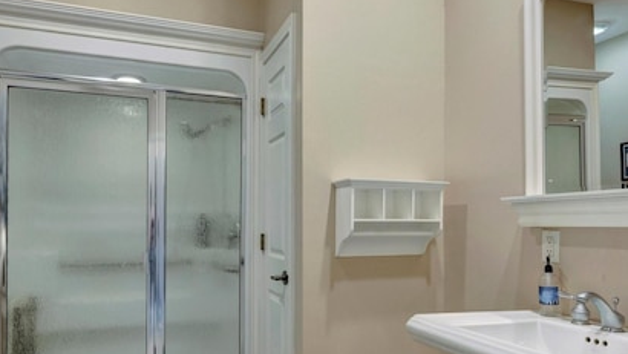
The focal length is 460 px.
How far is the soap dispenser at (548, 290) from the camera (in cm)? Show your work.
Edges: (549, 256), (548, 315)
True size ≈ 20.4 cm
Size in pixels = √((549 − 548)² + (315 − 256)²) = 59 px
Depth = focal length × true size / size in pixels = 460 × 20.4 / 59 = 159.1 cm
